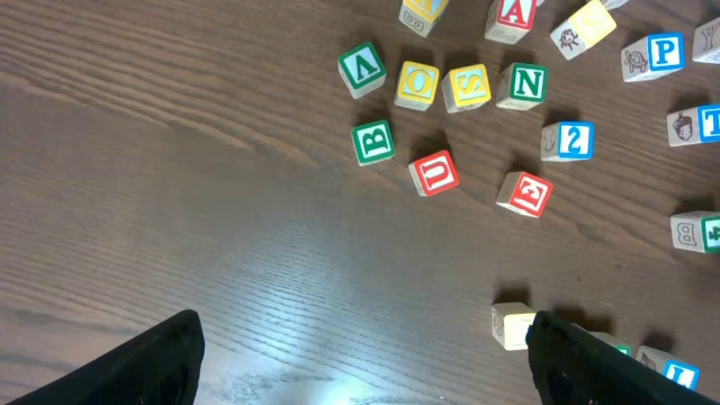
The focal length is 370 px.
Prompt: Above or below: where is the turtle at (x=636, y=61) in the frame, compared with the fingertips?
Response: Above.

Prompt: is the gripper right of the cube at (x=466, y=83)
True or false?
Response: False.

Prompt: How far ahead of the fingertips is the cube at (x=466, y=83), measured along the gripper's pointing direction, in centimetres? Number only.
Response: 23.8

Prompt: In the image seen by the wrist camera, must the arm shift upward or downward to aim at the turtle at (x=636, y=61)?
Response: up

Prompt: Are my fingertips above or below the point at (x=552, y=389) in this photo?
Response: Above.

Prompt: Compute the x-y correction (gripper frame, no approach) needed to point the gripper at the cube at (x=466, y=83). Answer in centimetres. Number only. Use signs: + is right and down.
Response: [8.5, -2.9]

